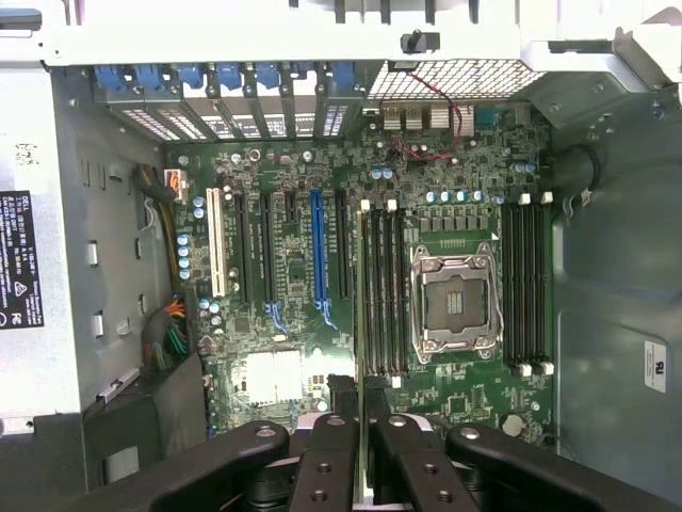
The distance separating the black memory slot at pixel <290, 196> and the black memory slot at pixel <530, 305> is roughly 23.1 cm.
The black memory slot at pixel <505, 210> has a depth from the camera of 36.5 cm.
